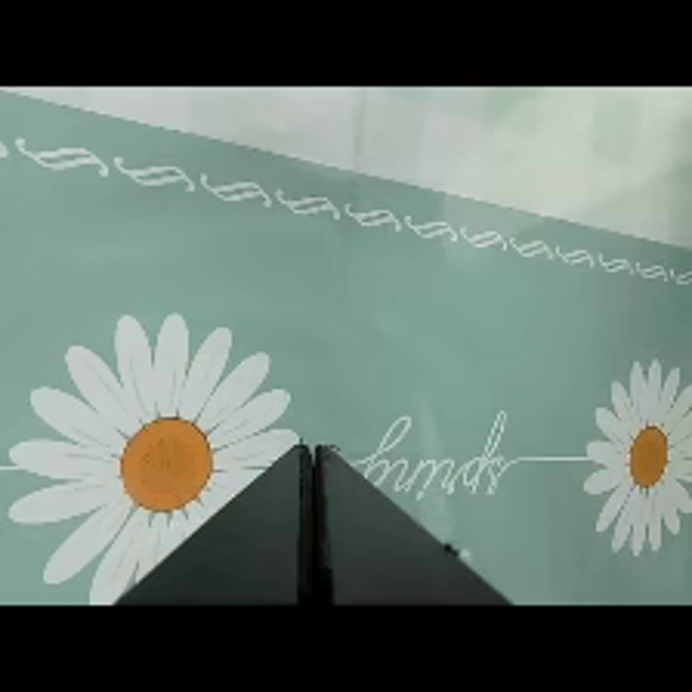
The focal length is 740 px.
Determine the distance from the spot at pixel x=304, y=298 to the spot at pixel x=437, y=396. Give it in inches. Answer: 3.6 inches
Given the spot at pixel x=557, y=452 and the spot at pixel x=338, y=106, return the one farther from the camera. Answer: the spot at pixel x=557, y=452
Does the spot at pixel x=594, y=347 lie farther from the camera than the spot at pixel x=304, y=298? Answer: yes
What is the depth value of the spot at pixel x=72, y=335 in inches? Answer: 10.8 inches
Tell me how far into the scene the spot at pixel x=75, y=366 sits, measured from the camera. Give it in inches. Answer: 10.8 inches
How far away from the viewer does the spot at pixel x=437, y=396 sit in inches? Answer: 14.5 inches
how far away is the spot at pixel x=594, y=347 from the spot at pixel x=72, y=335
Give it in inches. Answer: 11.6 inches
